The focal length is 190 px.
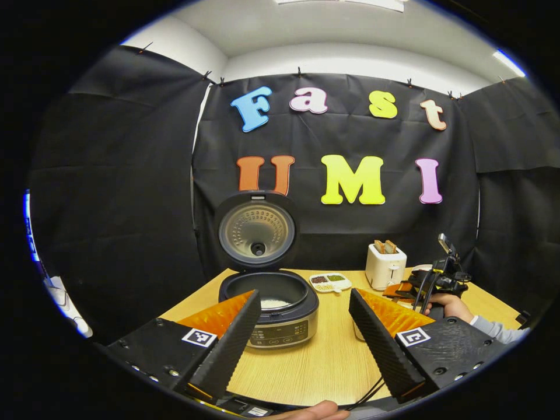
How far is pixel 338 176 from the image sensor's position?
0.858 meters

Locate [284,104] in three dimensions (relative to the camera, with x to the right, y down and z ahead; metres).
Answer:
(-0.002, -0.673, 0.892)

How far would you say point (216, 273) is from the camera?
39.20 inches

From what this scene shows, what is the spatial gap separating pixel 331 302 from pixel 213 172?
0.884 m

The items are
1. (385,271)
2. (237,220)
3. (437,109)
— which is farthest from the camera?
(437,109)

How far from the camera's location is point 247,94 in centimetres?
91.4

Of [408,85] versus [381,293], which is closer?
[381,293]

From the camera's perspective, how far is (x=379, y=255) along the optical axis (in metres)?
0.556

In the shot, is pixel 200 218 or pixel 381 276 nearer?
pixel 381 276

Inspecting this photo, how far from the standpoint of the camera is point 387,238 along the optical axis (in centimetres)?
81.1

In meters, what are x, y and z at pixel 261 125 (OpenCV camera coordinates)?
(-0.117, -0.521, 0.920)

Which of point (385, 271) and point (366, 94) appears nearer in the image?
point (385, 271)

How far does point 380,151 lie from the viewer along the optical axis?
0.814 meters

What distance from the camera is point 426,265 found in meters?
0.600

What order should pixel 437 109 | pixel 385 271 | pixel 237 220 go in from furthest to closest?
pixel 437 109
pixel 385 271
pixel 237 220

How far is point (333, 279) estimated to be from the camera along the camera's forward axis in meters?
0.667

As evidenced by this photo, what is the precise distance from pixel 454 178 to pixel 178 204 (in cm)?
151.1

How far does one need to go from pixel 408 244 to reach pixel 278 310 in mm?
810

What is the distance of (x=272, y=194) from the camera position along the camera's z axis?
42.7cm

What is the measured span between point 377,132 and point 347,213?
20.70 inches

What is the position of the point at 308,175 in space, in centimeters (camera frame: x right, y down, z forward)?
(13.7, -19.3, 88.6)

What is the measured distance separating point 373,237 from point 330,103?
853 millimetres

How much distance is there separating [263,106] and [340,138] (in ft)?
1.591
